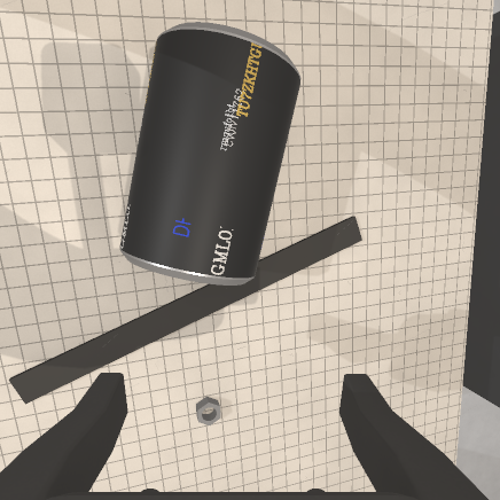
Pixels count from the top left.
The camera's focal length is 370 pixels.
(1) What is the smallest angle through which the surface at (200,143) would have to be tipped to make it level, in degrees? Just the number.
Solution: 17
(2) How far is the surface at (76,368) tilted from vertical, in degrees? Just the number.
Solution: 90
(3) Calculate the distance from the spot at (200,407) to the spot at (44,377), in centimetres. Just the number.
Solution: 10.2
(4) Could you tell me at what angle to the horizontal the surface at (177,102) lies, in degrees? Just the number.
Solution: 40
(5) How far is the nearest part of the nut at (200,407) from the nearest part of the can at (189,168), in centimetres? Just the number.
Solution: 9.7
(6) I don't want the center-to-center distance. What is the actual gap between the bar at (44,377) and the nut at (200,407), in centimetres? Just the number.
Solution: 5.7
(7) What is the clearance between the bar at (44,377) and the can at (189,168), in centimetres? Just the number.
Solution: 1.5
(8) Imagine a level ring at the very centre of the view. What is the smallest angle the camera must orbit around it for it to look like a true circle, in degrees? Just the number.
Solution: 19
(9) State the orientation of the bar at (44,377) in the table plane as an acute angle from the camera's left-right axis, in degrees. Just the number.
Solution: 22
